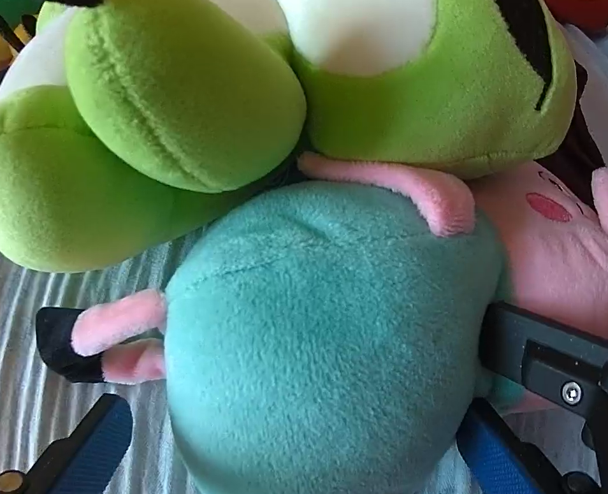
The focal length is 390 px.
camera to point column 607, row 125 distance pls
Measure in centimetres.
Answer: 28
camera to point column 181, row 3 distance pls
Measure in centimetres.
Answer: 7
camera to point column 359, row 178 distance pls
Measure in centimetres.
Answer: 10
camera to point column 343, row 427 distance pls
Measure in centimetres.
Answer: 7
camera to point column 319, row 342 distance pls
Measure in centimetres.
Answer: 8
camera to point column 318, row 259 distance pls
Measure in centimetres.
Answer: 9
